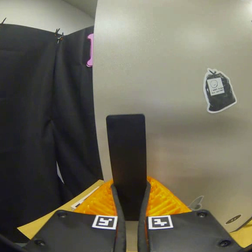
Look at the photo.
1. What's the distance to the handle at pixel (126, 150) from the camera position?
Approx. 11.9 cm.
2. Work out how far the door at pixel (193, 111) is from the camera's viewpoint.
Approx. 14.1 cm.
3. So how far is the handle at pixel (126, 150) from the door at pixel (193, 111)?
Approx. 8.9 cm.
